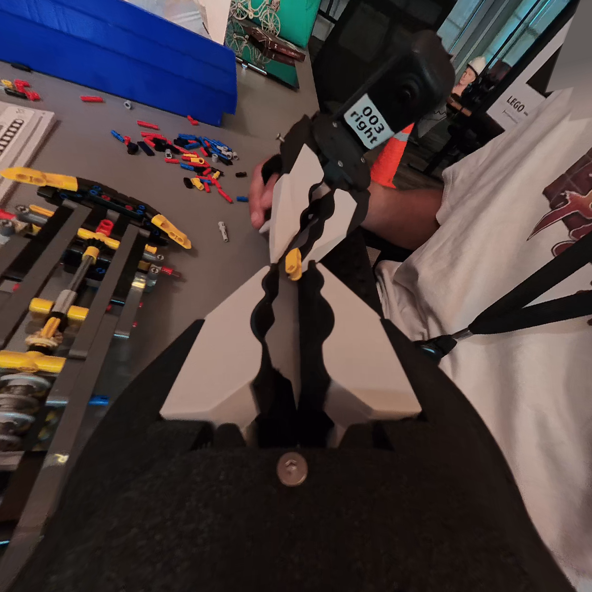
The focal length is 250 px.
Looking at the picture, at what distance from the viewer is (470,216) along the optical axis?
258 millimetres

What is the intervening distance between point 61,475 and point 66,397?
0.032 metres

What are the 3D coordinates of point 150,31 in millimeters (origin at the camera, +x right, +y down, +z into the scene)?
(-171, -311, 292)

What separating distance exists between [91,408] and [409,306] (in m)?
0.314

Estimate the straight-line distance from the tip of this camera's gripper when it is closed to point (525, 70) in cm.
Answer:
73.1

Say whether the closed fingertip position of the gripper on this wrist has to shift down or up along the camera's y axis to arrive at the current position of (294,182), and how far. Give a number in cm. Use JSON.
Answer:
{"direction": "up", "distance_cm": 6.4}

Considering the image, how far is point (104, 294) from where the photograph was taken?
0.158 metres

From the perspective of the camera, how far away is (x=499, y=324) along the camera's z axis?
0.659 feet

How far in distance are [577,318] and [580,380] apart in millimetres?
44

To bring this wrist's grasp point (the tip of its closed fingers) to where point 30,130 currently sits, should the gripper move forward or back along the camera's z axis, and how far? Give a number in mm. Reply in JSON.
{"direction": "forward", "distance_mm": 95}

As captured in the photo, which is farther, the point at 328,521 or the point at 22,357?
the point at 22,357

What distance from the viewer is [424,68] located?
16.2 centimetres

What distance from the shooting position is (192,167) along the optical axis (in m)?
0.313

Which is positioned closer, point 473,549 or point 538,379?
point 473,549

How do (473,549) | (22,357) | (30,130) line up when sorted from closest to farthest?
(473,549)
(22,357)
(30,130)

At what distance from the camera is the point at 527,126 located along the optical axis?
285 mm

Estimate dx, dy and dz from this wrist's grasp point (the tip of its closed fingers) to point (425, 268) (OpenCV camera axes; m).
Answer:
(0.141, -0.016, 0.118)

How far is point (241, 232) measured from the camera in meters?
0.289

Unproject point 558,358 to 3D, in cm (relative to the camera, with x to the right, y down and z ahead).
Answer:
(19.6, 4.7, 18.6)

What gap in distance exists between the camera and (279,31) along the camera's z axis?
922 mm

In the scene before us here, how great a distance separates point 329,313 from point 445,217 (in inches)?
14.55

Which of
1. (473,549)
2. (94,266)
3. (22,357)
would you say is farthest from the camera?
(94,266)

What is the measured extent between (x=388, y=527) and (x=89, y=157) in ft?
1.216

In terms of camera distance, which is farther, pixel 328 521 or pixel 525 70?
pixel 525 70

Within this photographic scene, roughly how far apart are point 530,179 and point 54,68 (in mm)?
545

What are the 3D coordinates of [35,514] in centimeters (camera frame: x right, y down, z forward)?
(-9.8, 8.3, 9.4)

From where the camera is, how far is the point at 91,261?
0.167 metres
